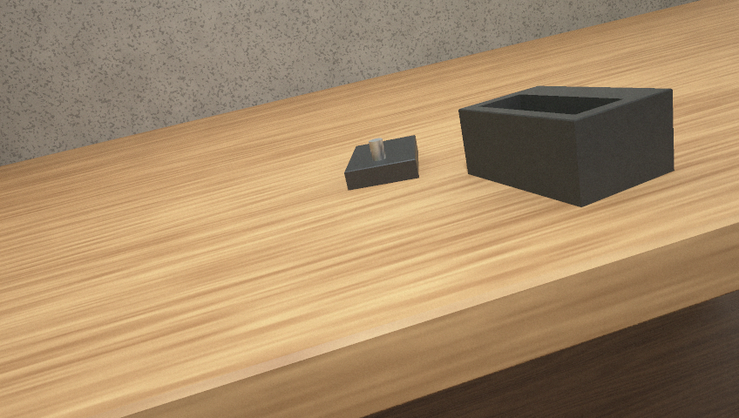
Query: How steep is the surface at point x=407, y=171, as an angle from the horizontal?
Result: 90 deg
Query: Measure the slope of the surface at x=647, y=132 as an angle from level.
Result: 90 deg
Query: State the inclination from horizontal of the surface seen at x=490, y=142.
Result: 90 deg
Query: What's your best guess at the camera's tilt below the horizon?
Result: 19 deg
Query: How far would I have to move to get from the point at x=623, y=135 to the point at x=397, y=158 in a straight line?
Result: 0.126 m
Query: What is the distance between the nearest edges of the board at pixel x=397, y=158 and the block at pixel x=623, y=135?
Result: 0.028 m
